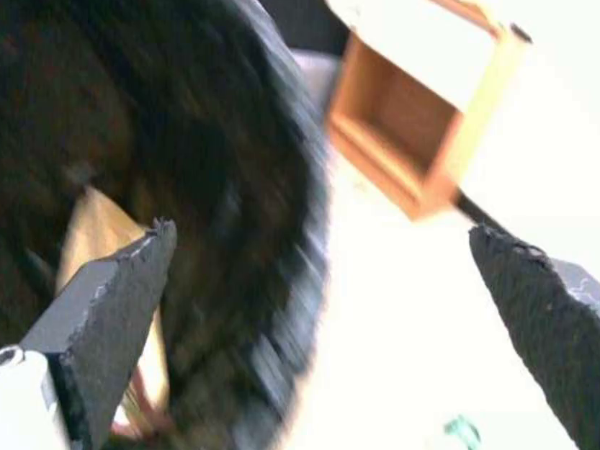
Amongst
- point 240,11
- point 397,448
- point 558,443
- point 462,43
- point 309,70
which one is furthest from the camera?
point 309,70

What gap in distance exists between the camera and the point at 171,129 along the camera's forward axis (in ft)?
0.854

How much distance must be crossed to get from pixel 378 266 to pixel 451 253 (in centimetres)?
31.8

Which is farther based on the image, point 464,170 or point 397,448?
point 464,170

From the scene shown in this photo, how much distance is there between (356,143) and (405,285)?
0.460 metres

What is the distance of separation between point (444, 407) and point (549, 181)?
2.505ft

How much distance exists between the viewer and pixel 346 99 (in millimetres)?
1178

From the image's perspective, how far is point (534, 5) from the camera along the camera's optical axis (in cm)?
103.1

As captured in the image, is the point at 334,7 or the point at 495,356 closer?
the point at 495,356

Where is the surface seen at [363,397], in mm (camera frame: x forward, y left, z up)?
(551, -100, -206)

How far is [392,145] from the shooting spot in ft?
4.018

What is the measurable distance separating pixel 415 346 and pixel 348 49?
2.695 ft

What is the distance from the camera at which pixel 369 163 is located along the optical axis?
1133 mm

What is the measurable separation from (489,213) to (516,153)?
0.171 m

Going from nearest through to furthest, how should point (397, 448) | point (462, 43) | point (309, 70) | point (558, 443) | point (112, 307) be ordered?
point (112, 307), point (397, 448), point (558, 443), point (462, 43), point (309, 70)

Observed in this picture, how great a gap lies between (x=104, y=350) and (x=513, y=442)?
72.5cm

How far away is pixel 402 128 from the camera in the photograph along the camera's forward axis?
4.220 feet

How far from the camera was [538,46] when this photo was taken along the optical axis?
40.87 inches

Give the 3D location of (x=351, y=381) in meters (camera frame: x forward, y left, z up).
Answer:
(0.564, -0.082, -0.191)

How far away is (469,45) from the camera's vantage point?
0.869 metres

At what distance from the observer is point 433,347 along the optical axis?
70.2 cm

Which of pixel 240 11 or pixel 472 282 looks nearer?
pixel 240 11

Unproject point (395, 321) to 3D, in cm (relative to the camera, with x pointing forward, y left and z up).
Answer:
(71.3, -19.3, -14.8)
